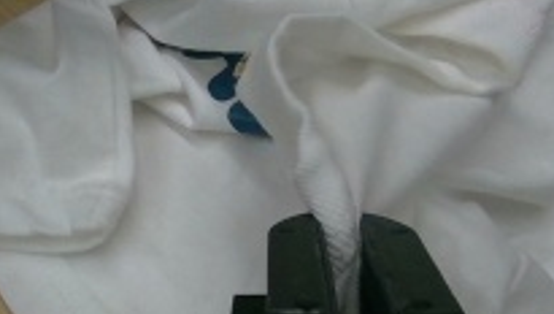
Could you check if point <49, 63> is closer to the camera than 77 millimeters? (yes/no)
No.

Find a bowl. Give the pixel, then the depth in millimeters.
I can't tell, because I don't see any bowl.

